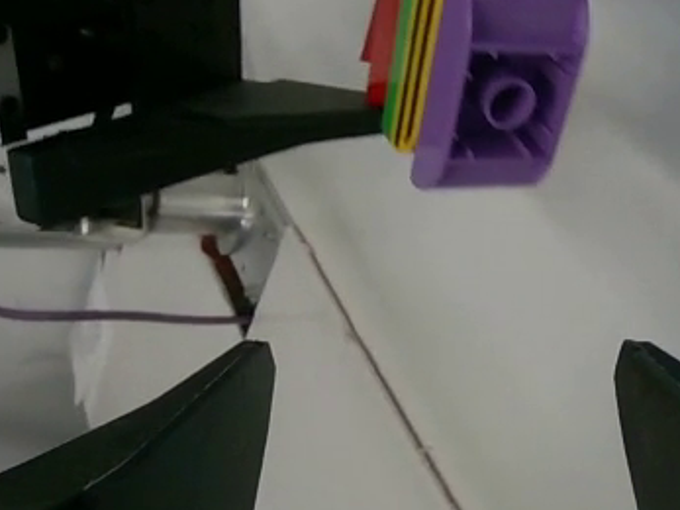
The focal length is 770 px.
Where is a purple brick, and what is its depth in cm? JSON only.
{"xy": [514, 24], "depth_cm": 17.7}
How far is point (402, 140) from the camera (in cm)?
22.0
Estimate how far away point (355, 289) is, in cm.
53.8
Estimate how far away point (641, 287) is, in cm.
34.5
